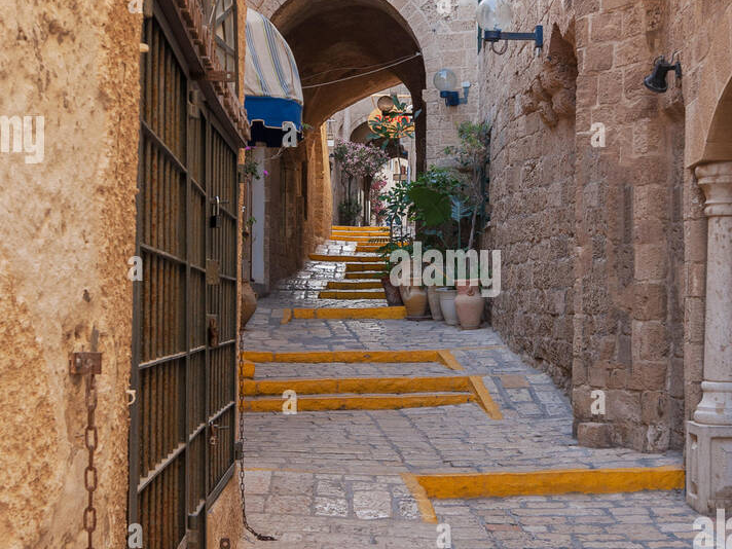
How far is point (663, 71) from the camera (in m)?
7.68
